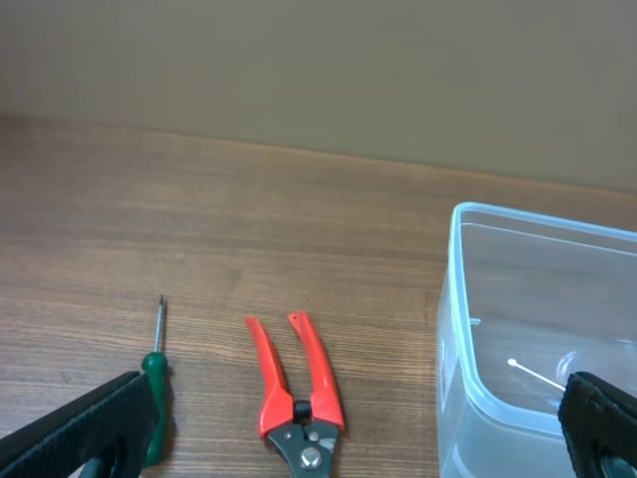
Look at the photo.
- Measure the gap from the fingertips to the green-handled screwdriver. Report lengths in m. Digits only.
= 0.228
